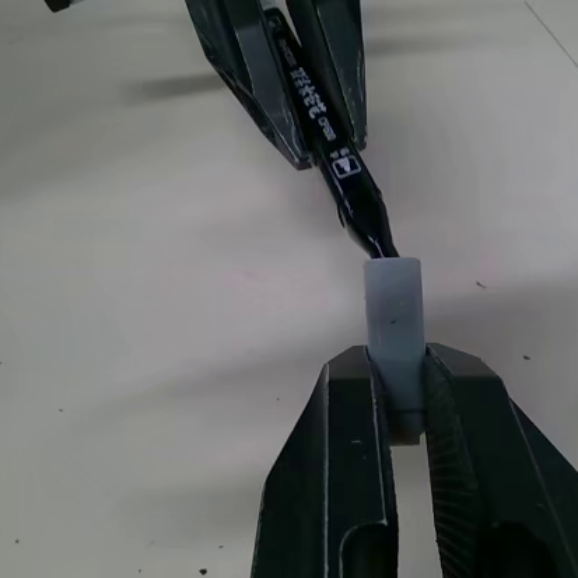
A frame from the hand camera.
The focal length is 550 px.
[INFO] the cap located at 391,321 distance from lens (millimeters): 95
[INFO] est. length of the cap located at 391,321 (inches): 1.3
